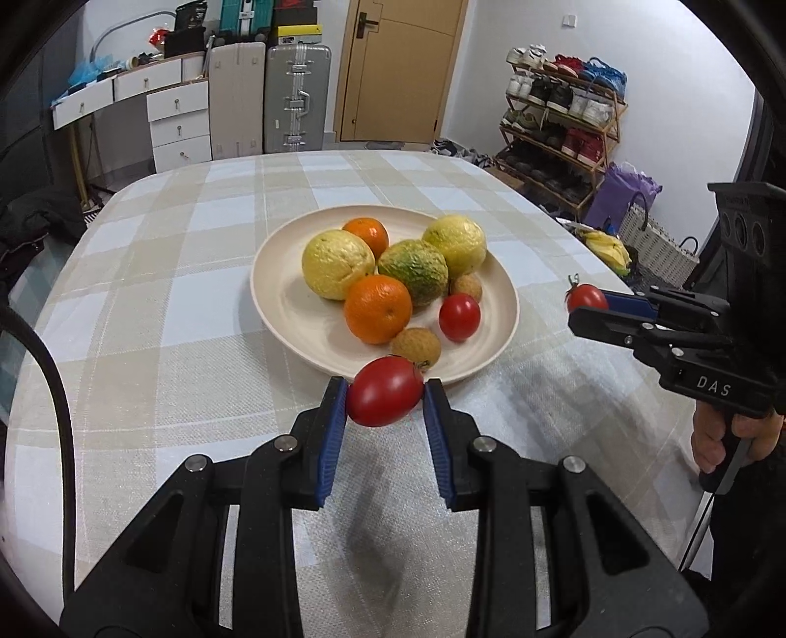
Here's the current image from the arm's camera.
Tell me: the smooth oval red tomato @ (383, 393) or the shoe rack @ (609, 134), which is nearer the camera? the smooth oval red tomato
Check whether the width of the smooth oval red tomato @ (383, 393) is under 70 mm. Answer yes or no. yes
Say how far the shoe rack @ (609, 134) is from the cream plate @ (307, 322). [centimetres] 177.8 cm
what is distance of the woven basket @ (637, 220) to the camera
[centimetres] 78.0 cm
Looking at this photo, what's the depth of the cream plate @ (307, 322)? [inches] 7.6 in
